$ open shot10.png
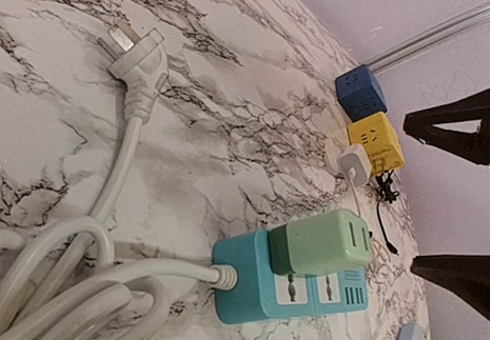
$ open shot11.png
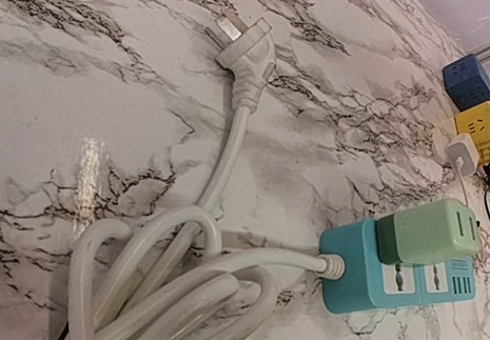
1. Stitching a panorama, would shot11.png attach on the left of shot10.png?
yes
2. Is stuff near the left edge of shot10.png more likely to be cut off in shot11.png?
no
